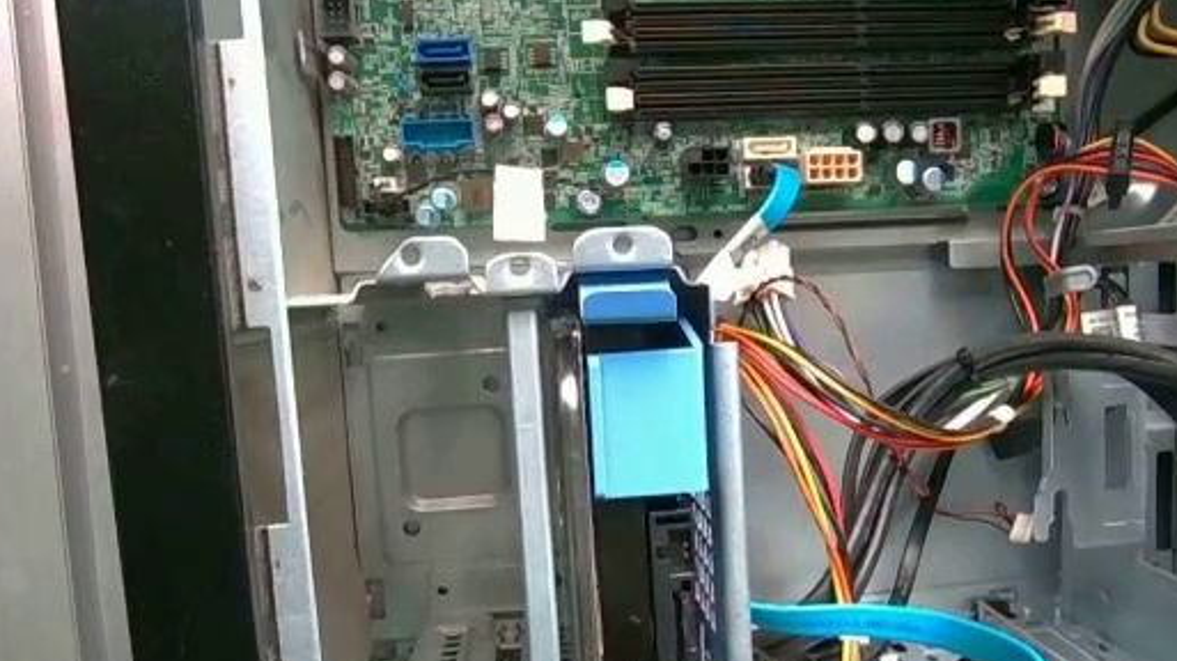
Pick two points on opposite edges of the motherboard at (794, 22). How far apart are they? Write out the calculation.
Real size ≈ 23.8 cm
Edges: (320, 22), (1070, 22)
Size in the image = 1070 - 320 = 750 px
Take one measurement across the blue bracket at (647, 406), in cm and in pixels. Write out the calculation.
Real size ≈ 4.0 cm
Edges: (637, 274), (655, 494)
Size in the image = √((655 - 637)² + (494 - 274)²) = 221 px
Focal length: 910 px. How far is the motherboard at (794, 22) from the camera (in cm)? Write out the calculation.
Distance from the camera = focal length · real size / size in the image = 910 · 23.8 / 750 = 28.9 cm
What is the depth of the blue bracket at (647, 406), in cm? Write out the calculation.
Distance from the camera = focal length · real size / size in the image = 910 · 4.0 / 221 = 16.5 cm
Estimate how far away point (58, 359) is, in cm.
30.0
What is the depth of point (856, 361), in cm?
32.7
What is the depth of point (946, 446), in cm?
26.3
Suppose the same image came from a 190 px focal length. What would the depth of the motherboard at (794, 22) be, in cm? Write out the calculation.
Distance from the camera = focal length · real size / size in the image = 190 · 23.8 / 750 = 6.0 cm
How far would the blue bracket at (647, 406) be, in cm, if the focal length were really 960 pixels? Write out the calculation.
Distance from the camera = focal length · real size / size in the image = 960 · 4.0 / 221 = 17.4 cm
